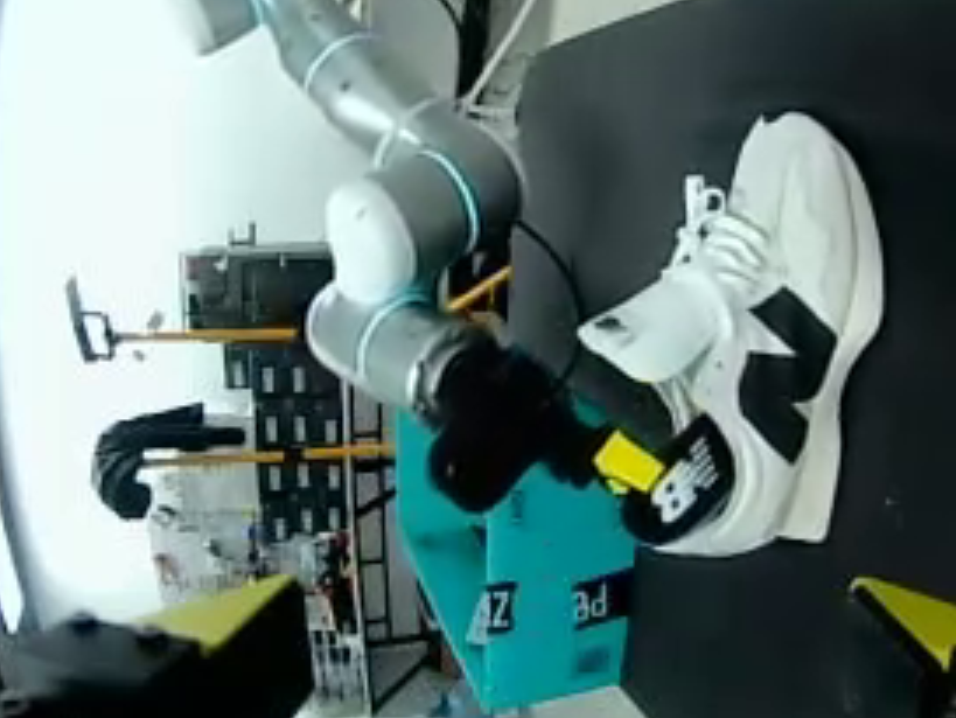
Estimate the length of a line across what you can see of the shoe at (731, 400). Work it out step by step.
Actual size ≈ 24.1 cm
Endpoints: (731, 176), (731, 551)
Size in pixels = 551 - 176 = 375 px
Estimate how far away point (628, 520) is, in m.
0.455
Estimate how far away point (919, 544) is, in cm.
39.7
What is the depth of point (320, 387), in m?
3.020
